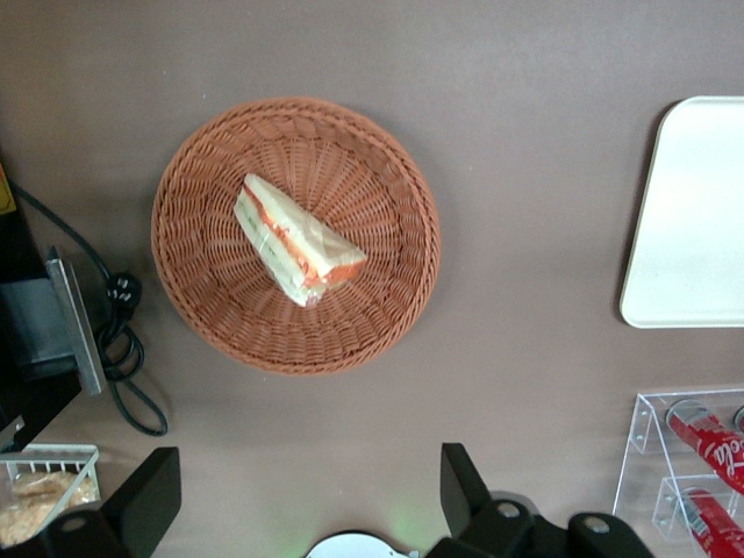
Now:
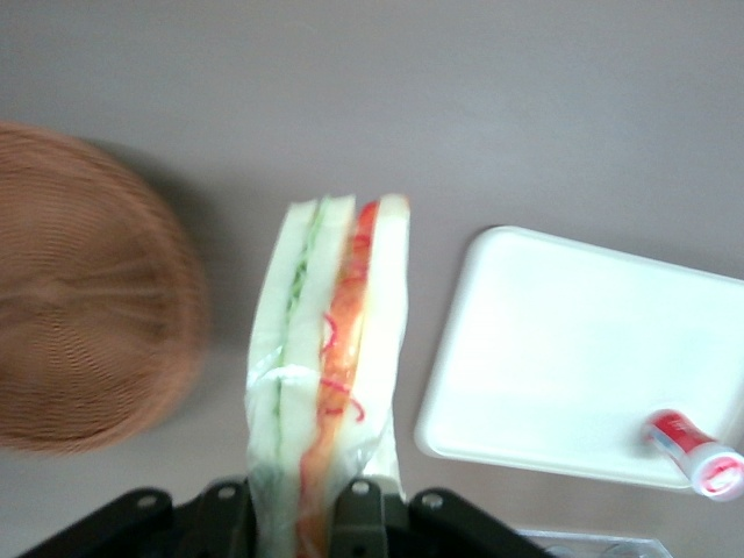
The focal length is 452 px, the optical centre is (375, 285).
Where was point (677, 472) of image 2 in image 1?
out of view
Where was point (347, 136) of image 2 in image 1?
[534, 47]
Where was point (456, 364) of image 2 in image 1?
[648, 240]
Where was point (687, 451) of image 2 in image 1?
out of view
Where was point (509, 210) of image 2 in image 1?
[691, 84]
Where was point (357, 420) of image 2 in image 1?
moved
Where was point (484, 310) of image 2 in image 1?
[672, 185]
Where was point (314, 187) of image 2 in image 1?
[509, 102]
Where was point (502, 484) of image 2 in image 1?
[698, 346]
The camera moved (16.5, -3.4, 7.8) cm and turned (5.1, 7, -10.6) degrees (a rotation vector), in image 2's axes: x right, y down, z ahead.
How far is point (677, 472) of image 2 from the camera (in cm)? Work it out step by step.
In image 1: out of view, so can't triangulate
Depth ≈ 54.2 cm
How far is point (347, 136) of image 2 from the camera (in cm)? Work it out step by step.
In image 1: (534, 47)
Lens distortion: small
Without the rotation = (534, 47) rotated by (-5.1, -7, 10.6) degrees = (504, 129)
Parallax in x = 504 − 347 = 157 px
Pixels from centre = 504 − 375 = 129 px
Depth = (focal length × move right − pixels from centre × move ahead) / parallax = (452 × 16.5 − 129 × 7.8) / 157 = (7458 − 1006.2) / 157 = 6451.8 / 157 = 41.1 cm
